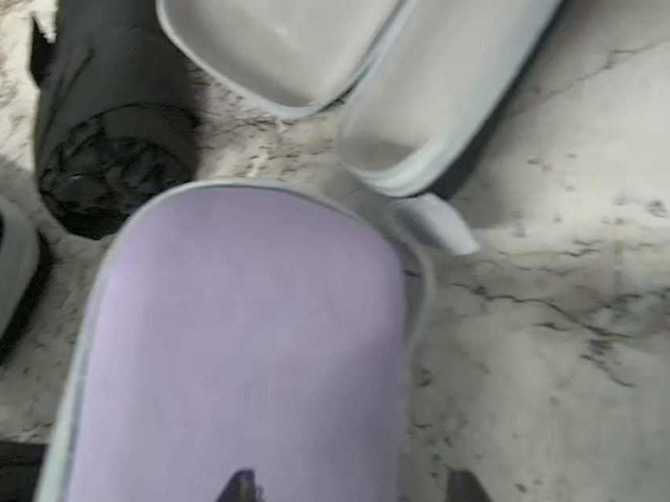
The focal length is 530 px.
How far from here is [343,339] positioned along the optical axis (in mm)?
140

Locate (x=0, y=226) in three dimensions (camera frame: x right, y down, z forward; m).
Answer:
(-0.165, -0.012, 0.269)

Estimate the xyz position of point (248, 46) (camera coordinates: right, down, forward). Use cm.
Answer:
(-3.5, -7.8, 21.2)

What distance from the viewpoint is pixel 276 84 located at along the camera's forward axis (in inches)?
8.45

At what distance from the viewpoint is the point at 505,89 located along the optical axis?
12.9cm

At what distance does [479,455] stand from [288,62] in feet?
0.503

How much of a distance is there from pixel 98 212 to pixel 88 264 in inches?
1.66

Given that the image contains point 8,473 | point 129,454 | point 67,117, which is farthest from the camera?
point 67,117

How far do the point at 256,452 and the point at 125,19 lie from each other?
194 mm

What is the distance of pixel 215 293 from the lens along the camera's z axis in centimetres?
13.2

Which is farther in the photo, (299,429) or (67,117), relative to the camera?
(67,117)

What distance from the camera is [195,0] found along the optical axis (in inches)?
8.01

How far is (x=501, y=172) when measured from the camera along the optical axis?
0.176 m

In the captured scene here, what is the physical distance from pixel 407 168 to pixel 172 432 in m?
0.082

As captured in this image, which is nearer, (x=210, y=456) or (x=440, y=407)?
(x=210, y=456)

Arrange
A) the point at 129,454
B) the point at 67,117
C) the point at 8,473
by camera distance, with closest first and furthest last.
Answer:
the point at 129,454 < the point at 8,473 < the point at 67,117

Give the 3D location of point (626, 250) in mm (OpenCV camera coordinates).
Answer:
(85, -1, 154)

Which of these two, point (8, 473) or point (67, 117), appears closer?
point (8, 473)

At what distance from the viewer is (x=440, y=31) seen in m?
0.195

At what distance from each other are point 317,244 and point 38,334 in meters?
0.209

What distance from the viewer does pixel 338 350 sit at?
13.9 centimetres

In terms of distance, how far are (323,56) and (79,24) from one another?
120 mm

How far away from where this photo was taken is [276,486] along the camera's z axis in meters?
0.130
